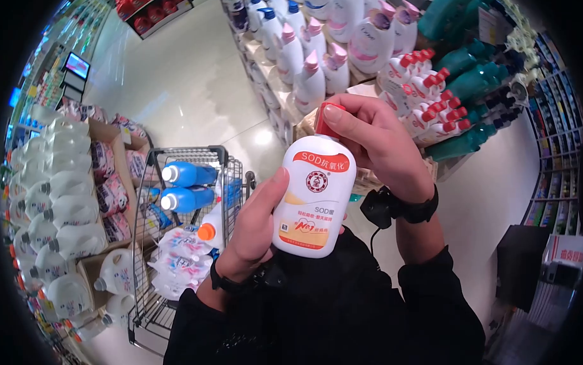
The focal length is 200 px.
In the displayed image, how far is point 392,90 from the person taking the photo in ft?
1.081

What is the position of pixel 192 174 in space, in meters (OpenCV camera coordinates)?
(-0.380, -0.031, 0.678)

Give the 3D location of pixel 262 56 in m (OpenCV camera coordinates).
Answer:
(-0.114, -0.488, 0.636)

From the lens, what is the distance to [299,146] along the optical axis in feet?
0.561

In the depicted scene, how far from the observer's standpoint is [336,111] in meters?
0.153

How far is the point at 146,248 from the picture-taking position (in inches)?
24.55

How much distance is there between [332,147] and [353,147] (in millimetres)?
29

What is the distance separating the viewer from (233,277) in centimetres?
21.4

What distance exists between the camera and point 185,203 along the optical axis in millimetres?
669

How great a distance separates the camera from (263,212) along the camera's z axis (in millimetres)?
170

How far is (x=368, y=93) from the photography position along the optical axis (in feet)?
1.510

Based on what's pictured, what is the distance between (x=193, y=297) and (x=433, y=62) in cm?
79.1

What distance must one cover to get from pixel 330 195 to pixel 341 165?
0.028m

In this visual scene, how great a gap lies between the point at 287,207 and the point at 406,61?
16.78 inches

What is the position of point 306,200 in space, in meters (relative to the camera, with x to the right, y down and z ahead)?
(0.014, 0.016, 0.174)

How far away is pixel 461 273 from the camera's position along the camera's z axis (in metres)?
0.759

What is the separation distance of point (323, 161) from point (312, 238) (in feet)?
0.240

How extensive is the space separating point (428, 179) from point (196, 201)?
2.498ft
